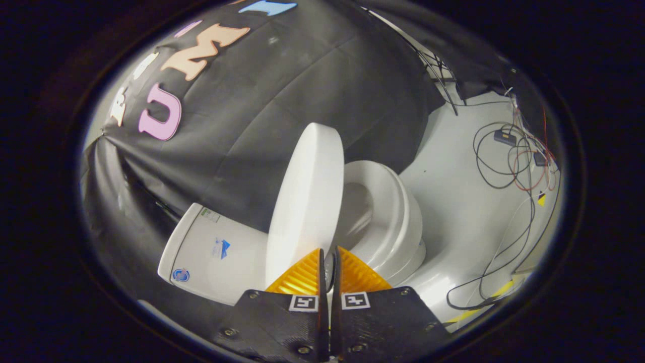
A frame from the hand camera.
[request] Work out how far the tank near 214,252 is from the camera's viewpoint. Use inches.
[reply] The camera is 13.6 in from the tank near 214,252.
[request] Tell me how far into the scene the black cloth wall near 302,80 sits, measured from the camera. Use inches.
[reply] That's 19.0 in.
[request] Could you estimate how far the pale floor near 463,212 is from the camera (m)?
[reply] Looks like 0.417 m.
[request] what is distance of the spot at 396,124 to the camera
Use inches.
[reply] Looks like 25.2 in.
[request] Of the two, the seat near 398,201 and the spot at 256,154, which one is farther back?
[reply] That's the spot at 256,154.
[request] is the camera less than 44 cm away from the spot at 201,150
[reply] No
